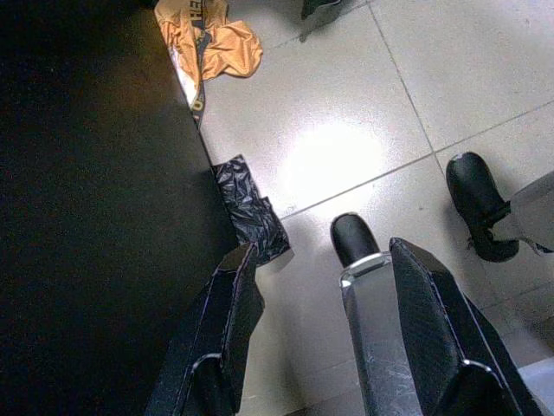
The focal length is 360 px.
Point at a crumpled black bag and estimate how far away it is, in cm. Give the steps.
Position in the image: (252, 209)
Edges: (223, 163), (273, 258)
Size in the image = √((273 − 223)² + (258 − 163)²) = 107 px
Actual size ≈ 20.2 cm
Distance from the camera = focal length × actual size ÷ size in the image = 360 × 20.2 ÷ 107 = 68.0 cm
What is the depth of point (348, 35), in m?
0.659
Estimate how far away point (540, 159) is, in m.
0.614
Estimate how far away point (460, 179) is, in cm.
60.4
